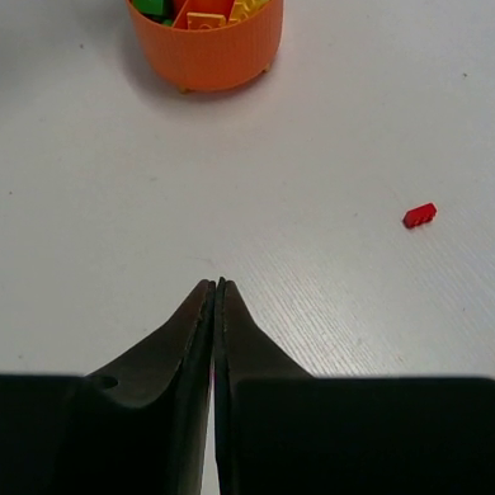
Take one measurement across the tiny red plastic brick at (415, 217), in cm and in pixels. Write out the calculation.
Physical size ≈ 2.8 cm
Opposite edges: (404, 222), (436, 209)
Apparent size = √((436 − 404)² + (222 − 209)²) = 35 px
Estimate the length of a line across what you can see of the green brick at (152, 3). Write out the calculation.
Physical size ≈ 3.5 cm
Opposite edges: (132, 1), (169, 5)
Apparent size = √((169 − 132)² + (5 − 1)²) = 37 px
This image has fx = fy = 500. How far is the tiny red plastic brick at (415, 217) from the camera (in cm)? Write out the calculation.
Distance = focal length × physical size ÷ apparent size = 500 × 2.8 ÷ 35 = 40.0 cm
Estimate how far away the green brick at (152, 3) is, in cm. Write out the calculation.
Distance = focal length × physical size ÷ apparent size = 500 × 3.5 ÷ 37 = 47.3 cm
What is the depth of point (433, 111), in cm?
48.5
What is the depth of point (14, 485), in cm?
2.9
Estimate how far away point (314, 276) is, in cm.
41.7
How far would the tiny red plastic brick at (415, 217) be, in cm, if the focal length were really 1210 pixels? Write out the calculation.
Distance = focal length × physical size ÷ apparent size = 1210 × 2.8 ÷ 35 = 96.8 cm
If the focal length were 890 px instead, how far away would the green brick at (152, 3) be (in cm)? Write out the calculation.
Distance = focal length × physical size ÷ apparent size = 890 × 3.5 ÷ 37 = 84.2 cm
